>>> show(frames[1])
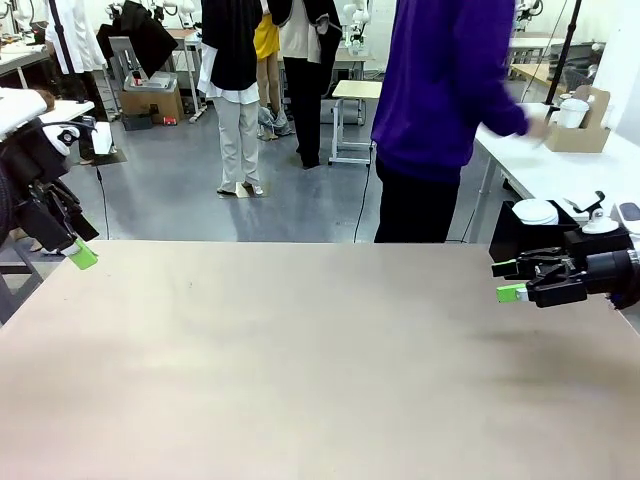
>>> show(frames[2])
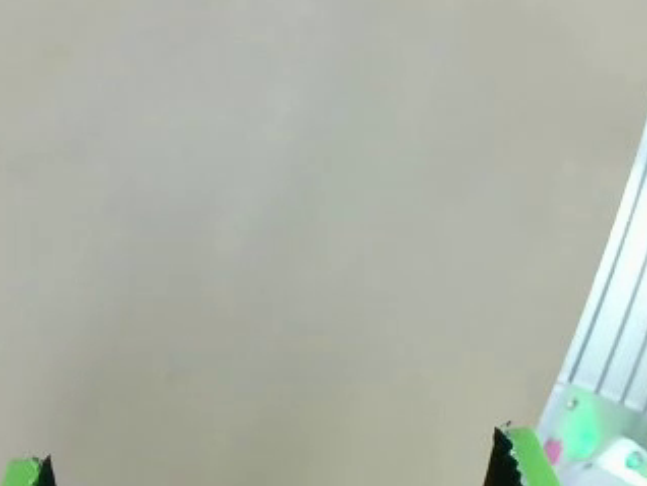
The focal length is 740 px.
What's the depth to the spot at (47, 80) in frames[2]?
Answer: 0.350 m.
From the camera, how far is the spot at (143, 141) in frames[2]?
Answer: 0.362 m.
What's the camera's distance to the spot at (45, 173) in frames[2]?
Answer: 0.352 m.
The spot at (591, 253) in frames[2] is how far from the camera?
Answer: 0.420 m.
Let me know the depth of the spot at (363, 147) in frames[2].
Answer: 0.387 m.
